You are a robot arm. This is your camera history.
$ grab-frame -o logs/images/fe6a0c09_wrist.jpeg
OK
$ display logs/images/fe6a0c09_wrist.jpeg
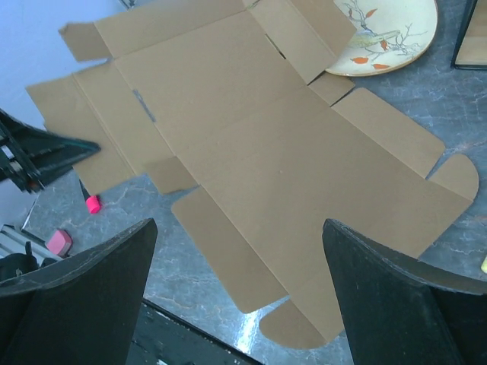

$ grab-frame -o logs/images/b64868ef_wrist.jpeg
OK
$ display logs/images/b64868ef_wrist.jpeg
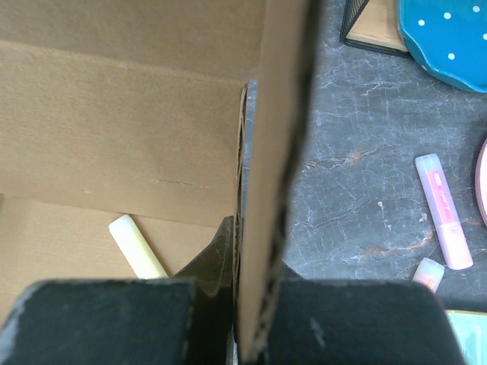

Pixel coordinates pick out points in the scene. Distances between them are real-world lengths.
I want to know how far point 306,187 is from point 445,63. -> 18.7 cm
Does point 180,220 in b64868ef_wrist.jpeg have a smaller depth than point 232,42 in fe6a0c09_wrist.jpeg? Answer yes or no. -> Yes
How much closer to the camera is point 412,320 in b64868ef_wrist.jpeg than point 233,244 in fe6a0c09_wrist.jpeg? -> 34.5 cm
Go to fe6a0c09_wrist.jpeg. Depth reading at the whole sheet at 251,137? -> 44.8 cm
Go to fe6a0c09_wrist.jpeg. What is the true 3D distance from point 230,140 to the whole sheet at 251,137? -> 3.2 cm
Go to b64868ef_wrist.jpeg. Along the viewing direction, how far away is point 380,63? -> 32.9 cm
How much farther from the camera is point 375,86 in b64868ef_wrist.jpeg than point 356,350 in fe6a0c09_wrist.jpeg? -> 21.8 cm
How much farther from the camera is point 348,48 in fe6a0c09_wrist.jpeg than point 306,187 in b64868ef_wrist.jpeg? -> 20.1 cm
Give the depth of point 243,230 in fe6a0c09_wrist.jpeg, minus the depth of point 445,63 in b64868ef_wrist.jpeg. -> 8.9 cm
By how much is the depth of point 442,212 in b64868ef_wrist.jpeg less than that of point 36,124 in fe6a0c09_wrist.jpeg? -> 45.0 cm
